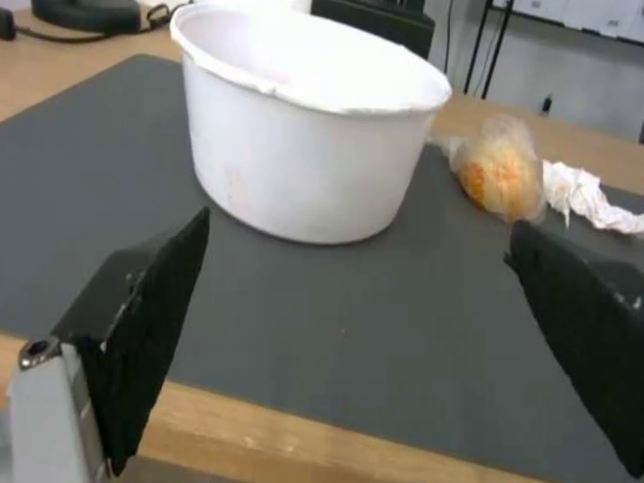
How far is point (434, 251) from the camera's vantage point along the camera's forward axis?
1.042ft

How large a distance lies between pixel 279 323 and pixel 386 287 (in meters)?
0.082

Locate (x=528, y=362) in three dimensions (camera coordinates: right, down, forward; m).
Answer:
(0.131, 0.058, 0.247)

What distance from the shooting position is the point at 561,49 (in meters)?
2.708

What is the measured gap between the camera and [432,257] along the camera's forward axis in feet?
1.020

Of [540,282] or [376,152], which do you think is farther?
[376,152]

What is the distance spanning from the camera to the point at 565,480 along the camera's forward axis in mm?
193

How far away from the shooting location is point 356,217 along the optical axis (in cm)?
28.3

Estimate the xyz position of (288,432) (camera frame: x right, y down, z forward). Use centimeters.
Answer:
(-1.5, 6.6, 18.3)

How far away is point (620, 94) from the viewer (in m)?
2.797

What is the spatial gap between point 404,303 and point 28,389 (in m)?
0.222

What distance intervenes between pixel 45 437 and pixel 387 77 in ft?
1.179

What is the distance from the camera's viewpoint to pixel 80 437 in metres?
0.065

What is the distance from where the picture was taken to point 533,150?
389 millimetres

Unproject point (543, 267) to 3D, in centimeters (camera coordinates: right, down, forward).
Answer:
(6.2, 0.5, 10.8)

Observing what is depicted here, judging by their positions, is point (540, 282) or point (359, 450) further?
point (359, 450)

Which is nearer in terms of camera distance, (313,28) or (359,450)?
(359,450)

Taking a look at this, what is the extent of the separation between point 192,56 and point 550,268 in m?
0.222

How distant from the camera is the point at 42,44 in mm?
480

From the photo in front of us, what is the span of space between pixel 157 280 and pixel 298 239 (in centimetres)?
18.9

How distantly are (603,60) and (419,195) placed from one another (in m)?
3.152

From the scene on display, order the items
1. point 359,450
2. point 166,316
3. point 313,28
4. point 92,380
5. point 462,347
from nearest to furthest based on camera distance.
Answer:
point 92,380
point 166,316
point 359,450
point 462,347
point 313,28

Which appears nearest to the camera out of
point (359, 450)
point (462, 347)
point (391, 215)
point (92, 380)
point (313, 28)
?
point (92, 380)
